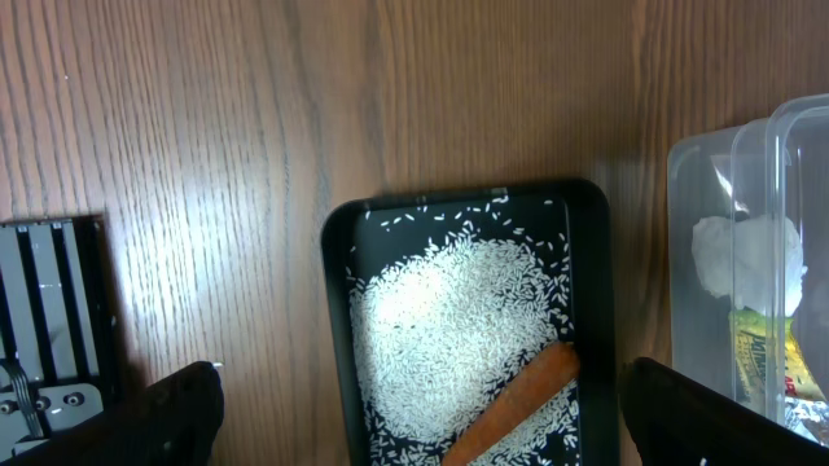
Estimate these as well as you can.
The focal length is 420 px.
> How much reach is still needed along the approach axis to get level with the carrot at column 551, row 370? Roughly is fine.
~16 centimetres
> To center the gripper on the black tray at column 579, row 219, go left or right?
Right
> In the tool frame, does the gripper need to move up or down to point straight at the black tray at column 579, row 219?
Down
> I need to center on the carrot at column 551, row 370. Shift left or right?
Right
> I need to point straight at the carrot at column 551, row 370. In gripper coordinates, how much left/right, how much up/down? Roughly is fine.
Right: 10 centimetres and down: 15 centimetres
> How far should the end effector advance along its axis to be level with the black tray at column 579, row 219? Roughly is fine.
~21 centimetres
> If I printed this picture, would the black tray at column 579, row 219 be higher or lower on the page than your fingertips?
Higher
